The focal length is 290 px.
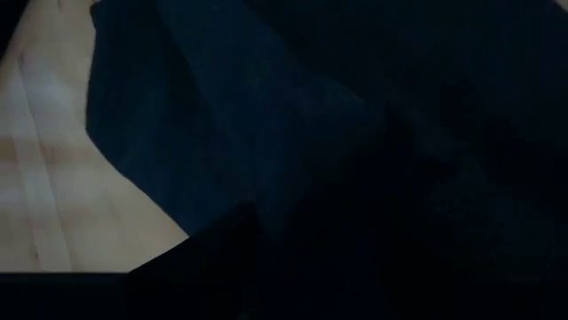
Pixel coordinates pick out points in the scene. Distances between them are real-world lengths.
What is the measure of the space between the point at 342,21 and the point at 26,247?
0.34m

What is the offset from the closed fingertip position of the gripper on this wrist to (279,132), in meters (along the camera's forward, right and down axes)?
(0.028, -0.013, -0.032)

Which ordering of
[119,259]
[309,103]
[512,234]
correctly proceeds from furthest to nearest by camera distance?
1. [119,259]
2. [309,103]
3. [512,234]

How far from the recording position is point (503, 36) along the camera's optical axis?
9.6 cm

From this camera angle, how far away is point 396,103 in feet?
0.36

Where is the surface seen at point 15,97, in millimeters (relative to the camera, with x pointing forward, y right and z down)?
(318, -301, -71)

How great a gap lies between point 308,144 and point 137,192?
5.17 inches

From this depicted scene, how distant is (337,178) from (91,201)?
20.1 cm

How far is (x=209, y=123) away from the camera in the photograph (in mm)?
163

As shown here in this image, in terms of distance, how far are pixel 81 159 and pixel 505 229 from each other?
0.28 metres

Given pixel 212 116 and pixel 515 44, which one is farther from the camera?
pixel 212 116

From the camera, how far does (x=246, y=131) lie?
14.8 centimetres

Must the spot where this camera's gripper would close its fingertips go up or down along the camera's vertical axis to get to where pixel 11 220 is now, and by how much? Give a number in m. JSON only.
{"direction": "down", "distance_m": 0.042}

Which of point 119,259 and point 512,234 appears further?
point 119,259

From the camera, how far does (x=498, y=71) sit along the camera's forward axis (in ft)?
0.32

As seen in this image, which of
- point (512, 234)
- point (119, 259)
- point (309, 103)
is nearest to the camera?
point (512, 234)

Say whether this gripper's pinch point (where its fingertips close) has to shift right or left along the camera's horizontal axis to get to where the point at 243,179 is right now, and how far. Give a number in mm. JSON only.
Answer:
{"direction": "left", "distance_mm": 31}

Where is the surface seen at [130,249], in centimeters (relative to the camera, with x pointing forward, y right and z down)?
(19.0, -10.3, 5.9)

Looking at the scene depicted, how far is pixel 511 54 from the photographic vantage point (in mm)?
95

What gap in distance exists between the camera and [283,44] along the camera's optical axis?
0.462ft

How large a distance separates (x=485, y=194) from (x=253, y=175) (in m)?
0.10

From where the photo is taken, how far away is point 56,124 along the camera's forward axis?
10.41 inches

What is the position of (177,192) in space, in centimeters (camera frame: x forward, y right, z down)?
(17.0, -6.3, 1.8)

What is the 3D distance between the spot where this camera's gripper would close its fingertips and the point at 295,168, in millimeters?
27

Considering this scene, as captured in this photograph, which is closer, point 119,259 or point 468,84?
point 468,84

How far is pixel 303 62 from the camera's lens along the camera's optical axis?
13.4 centimetres

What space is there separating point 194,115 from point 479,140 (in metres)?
0.14
